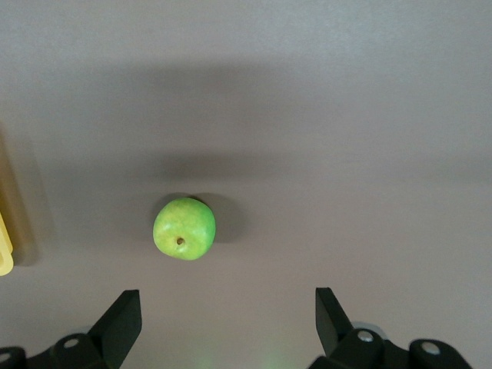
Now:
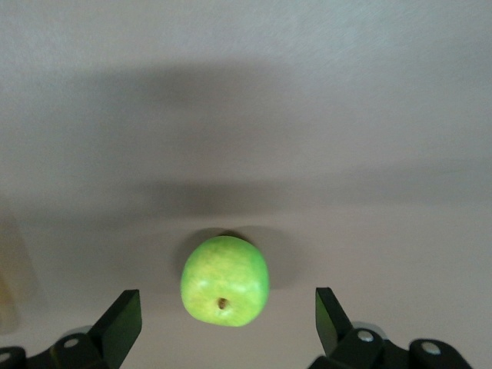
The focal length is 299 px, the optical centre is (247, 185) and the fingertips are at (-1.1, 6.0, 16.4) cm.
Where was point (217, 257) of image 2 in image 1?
[178, 208]
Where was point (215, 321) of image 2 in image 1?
[174, 254]
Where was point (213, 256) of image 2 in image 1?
[175, 208]
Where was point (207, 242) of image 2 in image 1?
[173, 200]
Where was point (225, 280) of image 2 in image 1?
[181, 223]
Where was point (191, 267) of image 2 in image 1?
[160, 215]
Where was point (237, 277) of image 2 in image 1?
[189, 222]
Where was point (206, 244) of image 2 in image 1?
[172, 201]
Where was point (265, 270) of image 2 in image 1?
[212, 222]
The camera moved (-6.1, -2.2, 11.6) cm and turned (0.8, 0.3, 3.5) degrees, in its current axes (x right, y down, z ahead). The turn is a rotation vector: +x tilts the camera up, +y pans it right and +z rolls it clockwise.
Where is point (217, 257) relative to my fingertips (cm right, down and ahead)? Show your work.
Match in image 1: (178, 208)
Lens distortion: small
Corrected for the turn = (178, 208) rotated by (-0.8, -0.3, -3.5) degrees = (178, 216)
Disparity in y = 216 - 257 = -41 px
Pixels from centre = 216 - 185 = 31 px
Depth = (focal length · move down - pixels from centre · move ahead) / disparity = (299 · (-2.2) - 31 · 11.6) / (-41) = (-657.8 - 359.6) / (-41) = -1017.4 / (-41) = 24.8 cm
Right of the camera = (x - centre x) · depth / focal length = (217 - 247) · 24.8 / 299 = -2.5 cm
Down from the camera = (y - centre y) · depth / focal length = (257 - 185) · 24.8 / 299 = 6.0 cm
Offset = (right, down, depth) - fingertips = (-2.5, 6.0, 24.8) - (-1.1, 6.0, 16.4) = (-1.4, 0.0, 8.4) cm
Between the fingers? no
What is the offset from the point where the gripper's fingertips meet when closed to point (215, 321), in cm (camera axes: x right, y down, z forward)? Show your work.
Match in image 1: (174, 254)
Lens distortion: small
Corrected for the turn = (174, 254) rotated by (-0.8, -0.3, -3.5) degrees = (177, 263)
Disparity in y = 263 - 321 = -58 px
Pixels from centre = 263 - 185 = 78 px
Depth = (focal length · move down - pixels from centre · move ahead) / disparity = (299 · (-2.2) - 78 · 11.6) / (-58) = (-657.8 - 904.8) / (-58) = -1562.6 / (-58) = 26.9 cm
Right of the camera ≈ -2.9 cm
Down from the camera ≈ 12.4 cm
Offset = (right, down, depth) - fingertips = (-2.9, 12.4, 26.9) - (-1.1, 6.0, 16.4) = (-1.8, 6.4, 10.5) cm
Between the fingers? no
